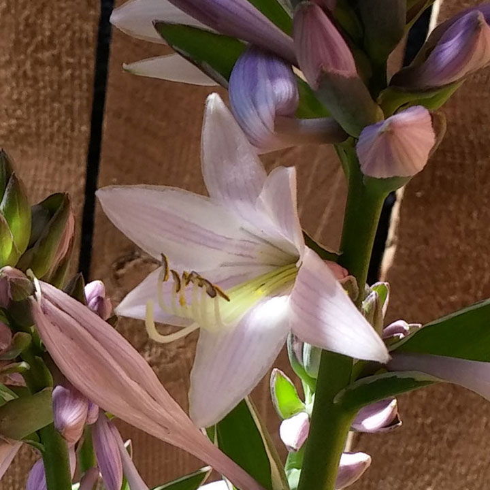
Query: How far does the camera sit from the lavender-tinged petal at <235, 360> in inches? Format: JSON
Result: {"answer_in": 7.5}
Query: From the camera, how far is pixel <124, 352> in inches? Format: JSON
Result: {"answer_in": 7.3}
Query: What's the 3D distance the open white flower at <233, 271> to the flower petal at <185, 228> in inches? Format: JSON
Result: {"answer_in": 0.5}
